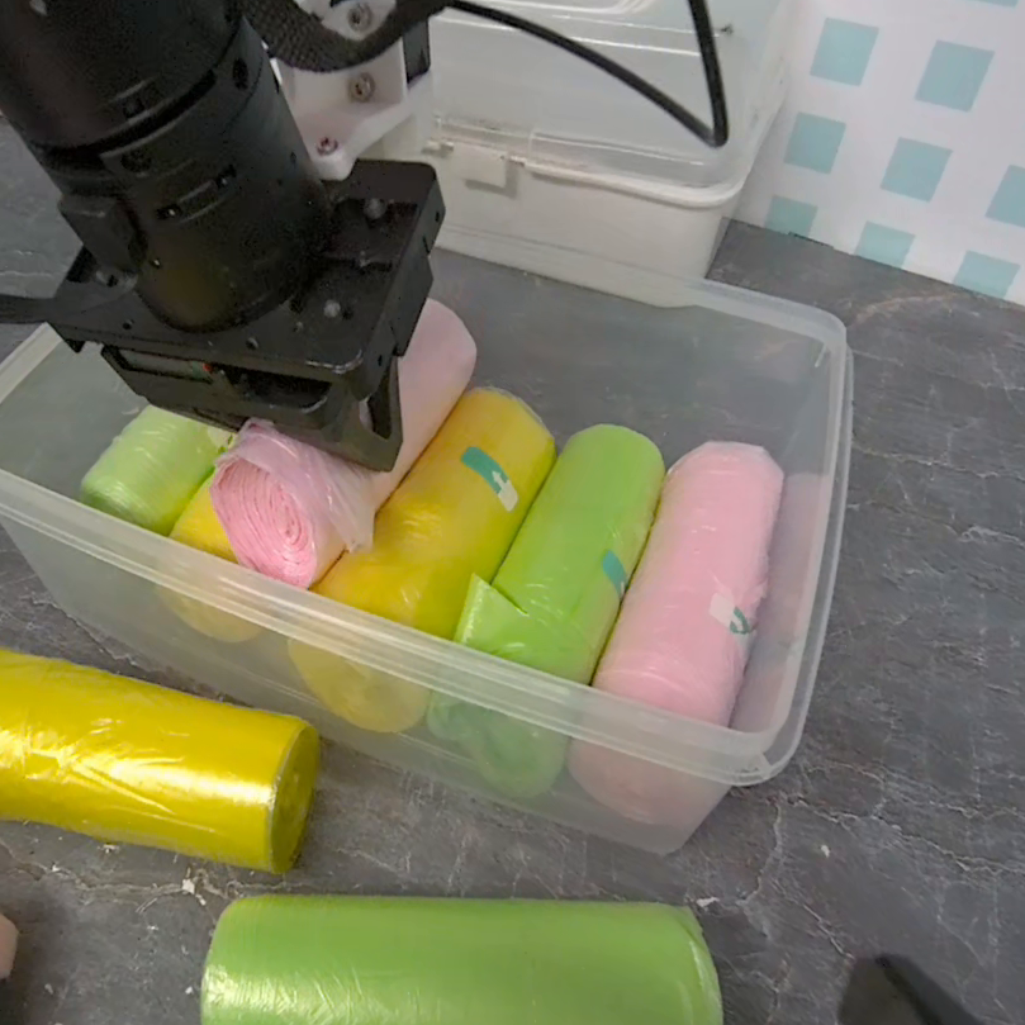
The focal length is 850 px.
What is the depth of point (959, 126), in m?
0.50
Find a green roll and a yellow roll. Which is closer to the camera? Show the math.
Green roll: at (369, 999), depth ≈ 23.3 cm
Yellow roll: at (39, 740), depth ≈ 27.8 cm
Comparison: 23.3 < 27.8
Answer: green roll
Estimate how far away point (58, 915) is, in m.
0.29
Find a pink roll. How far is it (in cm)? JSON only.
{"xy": [293, 497], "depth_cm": 28.6}
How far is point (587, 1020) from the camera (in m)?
0.23
